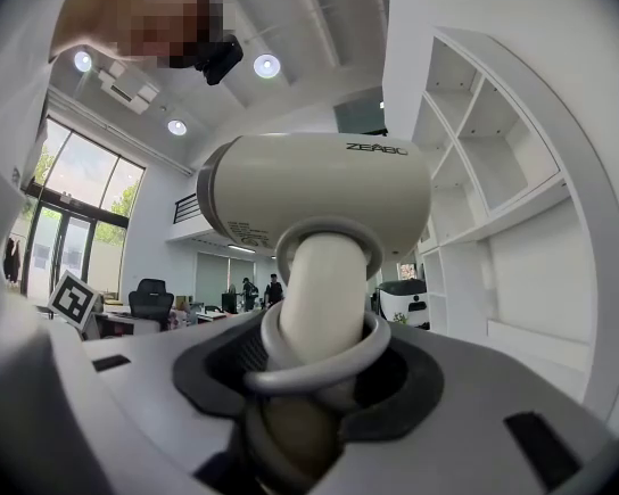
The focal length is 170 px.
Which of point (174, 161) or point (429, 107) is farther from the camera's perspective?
point (174, 161)

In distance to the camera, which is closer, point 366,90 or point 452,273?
point 452,273

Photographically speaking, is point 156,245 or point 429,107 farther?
point 156,245

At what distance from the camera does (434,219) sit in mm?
779

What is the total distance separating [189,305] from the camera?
4431 mm

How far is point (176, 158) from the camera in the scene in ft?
14.19

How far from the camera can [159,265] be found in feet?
13.22

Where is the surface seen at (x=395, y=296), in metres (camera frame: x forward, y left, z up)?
(1.428, -0.761, -0.443)

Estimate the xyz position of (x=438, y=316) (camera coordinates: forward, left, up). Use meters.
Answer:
(0.899, -0.799, -0.445)

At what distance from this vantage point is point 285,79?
310.9 centimetres

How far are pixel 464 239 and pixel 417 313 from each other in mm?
954

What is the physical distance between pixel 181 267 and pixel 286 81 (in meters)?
6.06

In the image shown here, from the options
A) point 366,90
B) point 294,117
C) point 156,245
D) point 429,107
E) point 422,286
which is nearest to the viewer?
point 429,107

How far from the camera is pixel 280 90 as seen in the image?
345.2cm

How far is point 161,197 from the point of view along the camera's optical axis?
4.06 m

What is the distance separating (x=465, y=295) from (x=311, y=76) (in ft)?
16.90

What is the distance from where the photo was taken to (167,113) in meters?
3.32

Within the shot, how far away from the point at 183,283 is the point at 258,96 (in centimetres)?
591.2

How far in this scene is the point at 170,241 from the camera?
433.5cm

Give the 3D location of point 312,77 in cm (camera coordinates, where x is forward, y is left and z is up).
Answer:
(312.7, -6.9, 414.4)

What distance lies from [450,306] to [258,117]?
16.575 feet

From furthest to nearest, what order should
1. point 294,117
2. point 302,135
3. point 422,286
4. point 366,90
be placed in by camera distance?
1. point 294,117
2. point 366,90
3. point 422,286
4. point 302,135

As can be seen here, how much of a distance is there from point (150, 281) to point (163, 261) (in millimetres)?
3683
